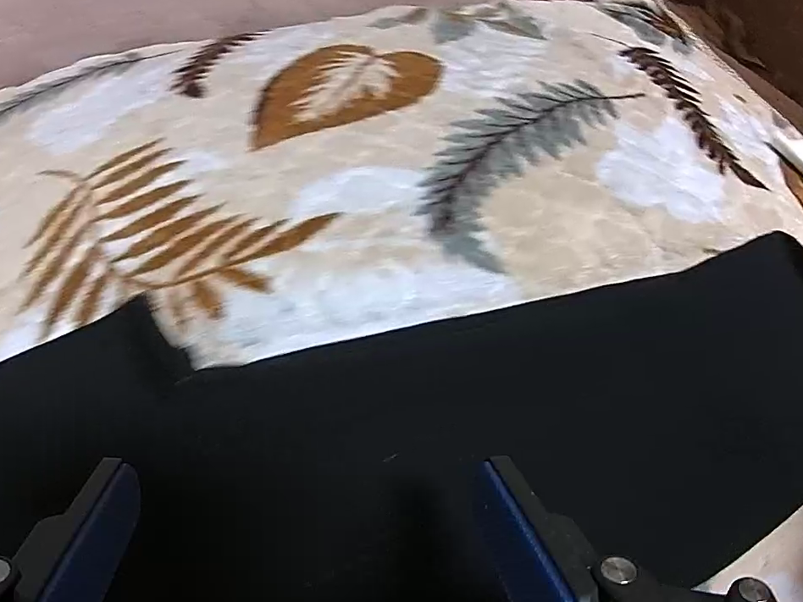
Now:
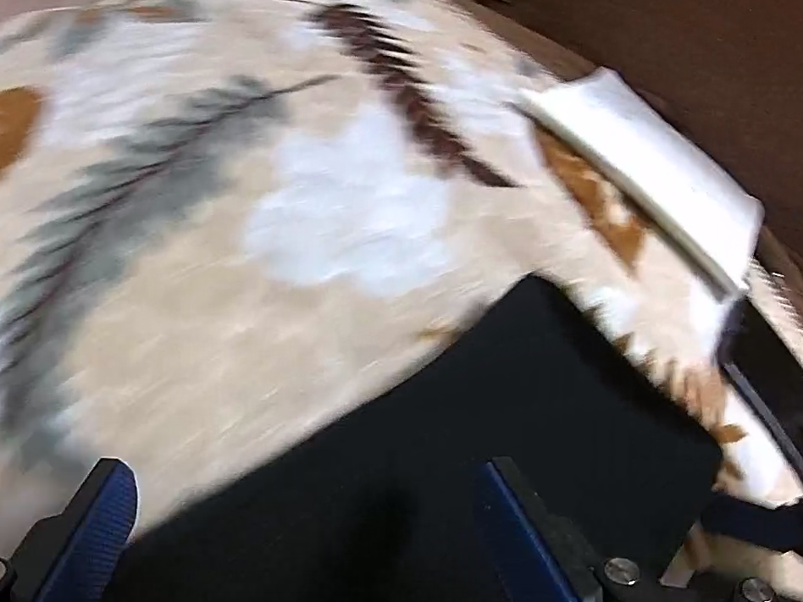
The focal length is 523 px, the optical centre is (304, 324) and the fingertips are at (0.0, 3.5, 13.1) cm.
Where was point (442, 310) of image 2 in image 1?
[719, 241]
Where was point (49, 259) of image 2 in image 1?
[464, 153]
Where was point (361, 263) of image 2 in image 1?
[672, 200]
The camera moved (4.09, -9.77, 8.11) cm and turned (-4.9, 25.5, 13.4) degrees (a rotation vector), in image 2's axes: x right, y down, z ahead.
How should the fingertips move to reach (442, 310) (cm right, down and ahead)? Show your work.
In image 1: (719, 241)
Lens distortion: too large to triangulate
Estimated depth ≈ 19.8 cm
Right of the camera ≈ 5.4 cm
Down from the camera ≈ -0.5 cm
Offset = (right, down, depth) − fingertips = (5.4, -0.5, 19.8) − (0.0, 3.5, 13.1) = (5.4, -4.0, 6.7) cm
Between the fingers? no
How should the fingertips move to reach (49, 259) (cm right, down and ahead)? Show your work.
In image 1: (464, 153)
Lens distortion: too large to triangulate
Estimated depth ≈ 18.8 cm
Right of the camera ≈ -10.1 cm
Down from the camera ≈ -2.6 cm
Offset = (right, down, depth) − fingertips = (-10.1, -2.6, 18.8) − (0.0, 3.5, 13.1) = (-10.1, -6.1, 5.7) cm
Between the fingers? no
